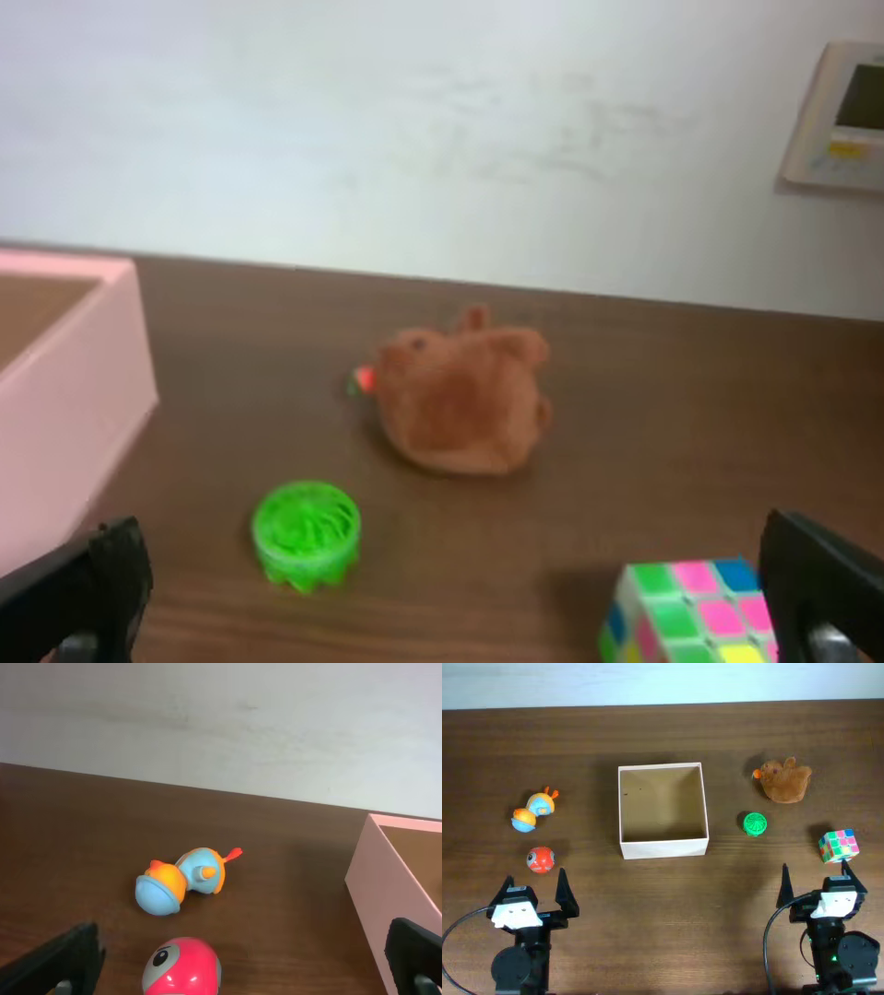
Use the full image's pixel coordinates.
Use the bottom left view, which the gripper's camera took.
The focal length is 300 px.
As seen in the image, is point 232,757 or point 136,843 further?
point 232,757

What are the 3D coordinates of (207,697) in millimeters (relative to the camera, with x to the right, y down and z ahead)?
(-24, -241, 552)

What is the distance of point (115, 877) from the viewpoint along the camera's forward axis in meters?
0.38

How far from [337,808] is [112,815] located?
0.43 m

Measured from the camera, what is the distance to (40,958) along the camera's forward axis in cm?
7.3

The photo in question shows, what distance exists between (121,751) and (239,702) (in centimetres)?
26.1

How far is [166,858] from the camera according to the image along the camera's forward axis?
41.6cm

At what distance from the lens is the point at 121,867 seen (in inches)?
15.56

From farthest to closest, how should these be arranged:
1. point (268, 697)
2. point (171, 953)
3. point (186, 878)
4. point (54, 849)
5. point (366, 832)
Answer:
point (268, 697), point (54, 849), point (366, 832), point (186, 878), point (171, 953)

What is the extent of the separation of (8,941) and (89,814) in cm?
25.4

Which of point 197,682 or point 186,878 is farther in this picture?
point 197,682

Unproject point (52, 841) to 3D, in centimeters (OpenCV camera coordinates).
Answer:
(-23.5, 1.7, 43.8)

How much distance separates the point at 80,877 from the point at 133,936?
0.394 ft

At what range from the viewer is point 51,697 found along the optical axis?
0.60 metres

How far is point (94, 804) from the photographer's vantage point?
1.773ft

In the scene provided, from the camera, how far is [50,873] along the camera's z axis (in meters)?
0.38

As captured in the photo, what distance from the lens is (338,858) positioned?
44.3 cm
